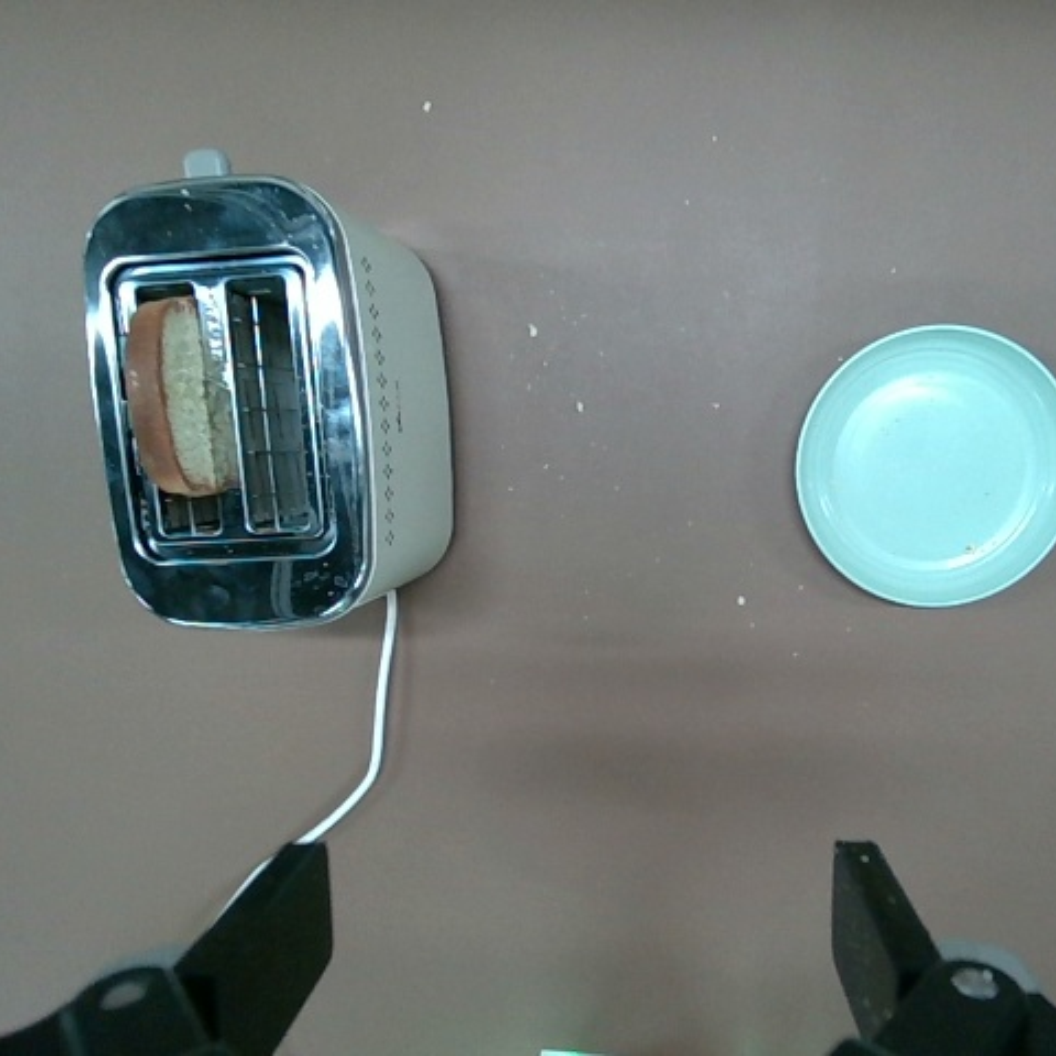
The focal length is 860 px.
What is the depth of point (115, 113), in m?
0.626
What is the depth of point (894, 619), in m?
0.635
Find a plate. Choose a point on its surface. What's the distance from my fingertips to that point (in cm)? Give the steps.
Where the fingertips would meet: at (585, 859), depth ≈ 16.4 cm
Plate: at (942, 438), depth ≈ 60.7 cm
Ahead = object depth - fingertip depth = 60.7 - 16.4 = 44.3 cm
Right of the fingertips ≈ 22.7 cm
Down from the fingertips ≈ -13.2 cm
Total distance = √(ahead² + right² + down²) = √(44.3² + 22.7² + (-13.2)²) = 51.5 cm
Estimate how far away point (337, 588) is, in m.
0.475
